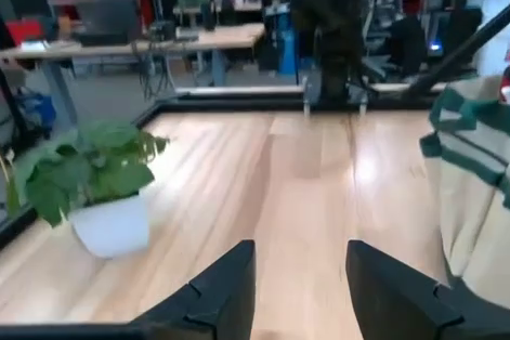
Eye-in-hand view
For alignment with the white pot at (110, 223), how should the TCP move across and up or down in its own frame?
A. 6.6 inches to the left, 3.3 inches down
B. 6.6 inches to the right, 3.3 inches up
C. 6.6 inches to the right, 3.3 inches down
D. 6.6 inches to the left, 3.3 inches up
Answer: A
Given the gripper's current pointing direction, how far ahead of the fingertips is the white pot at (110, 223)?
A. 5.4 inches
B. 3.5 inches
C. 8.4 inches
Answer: C
